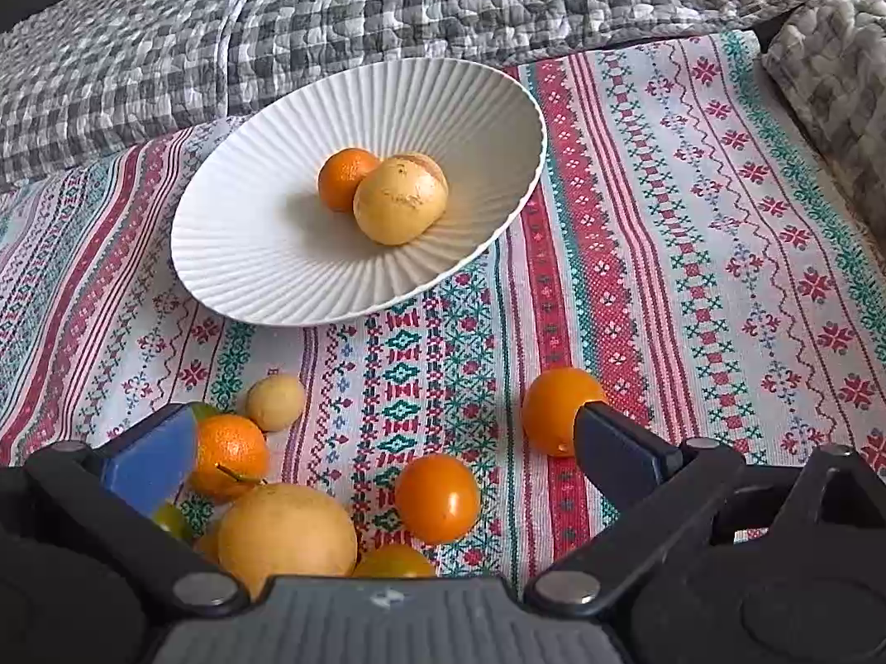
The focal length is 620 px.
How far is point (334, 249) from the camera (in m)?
0.33
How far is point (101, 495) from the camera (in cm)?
7.4
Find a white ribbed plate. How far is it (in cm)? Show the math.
Pixel: (259, 251)
Edges: (175, 266), (541, 116)
Size in pixels = √((541 − 175)² + (266 − 116)²) = 396 px
True size ≈ 20.7 cm
Depth = focal length × true size / size in pixels = 620 × 20.7 / 396 = 32.4 cm
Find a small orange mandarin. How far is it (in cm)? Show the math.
Pixel: (346, 168)
Edges: (327, 206), (359, 149)
Size in pixels = √((359 − 327)² + (206 − 149)²) = 65 px
True size ≈ 3.6 cm
Depth = focal length × true size / size in pixels = 620 × 3.6 / 65 = 34.3 cm
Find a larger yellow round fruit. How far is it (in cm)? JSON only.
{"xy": [277, 527], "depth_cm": 19.6}
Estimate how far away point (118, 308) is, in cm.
36.0
